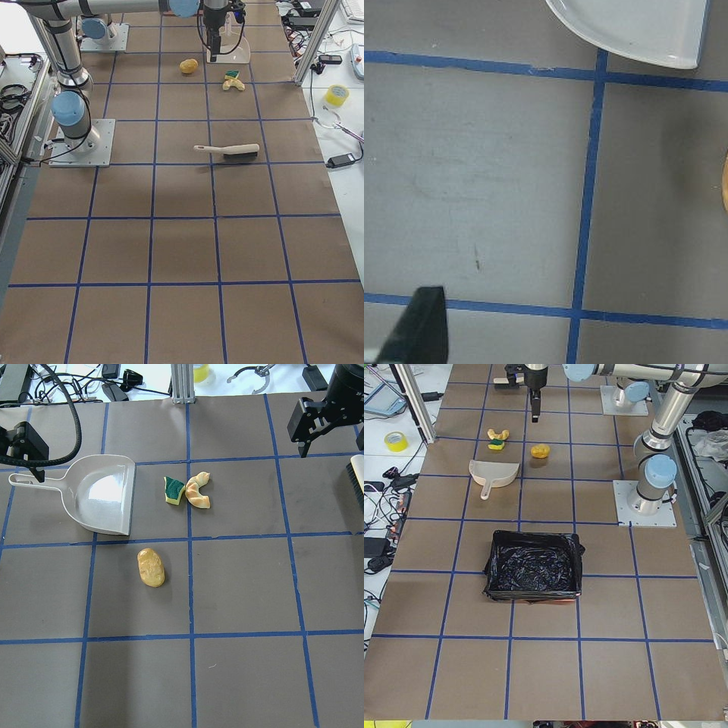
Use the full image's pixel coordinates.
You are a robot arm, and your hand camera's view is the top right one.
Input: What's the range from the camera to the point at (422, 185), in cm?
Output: The distance between the lens and the point at (422, 185) is 50.8cm.
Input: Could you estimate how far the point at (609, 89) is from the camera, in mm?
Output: From where the picture was taken, the point at (609, 89) is about 481mm away.
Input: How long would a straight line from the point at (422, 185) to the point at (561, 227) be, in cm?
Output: The actual distance between the point at (422, 185) and the point at (561, 227) is close to 13.9cm.
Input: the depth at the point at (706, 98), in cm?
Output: Relative to the camera, the point at (706, 98) sits at a depth of 48.0cm.
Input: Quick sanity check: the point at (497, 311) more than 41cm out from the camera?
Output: yes
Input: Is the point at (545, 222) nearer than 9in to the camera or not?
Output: no
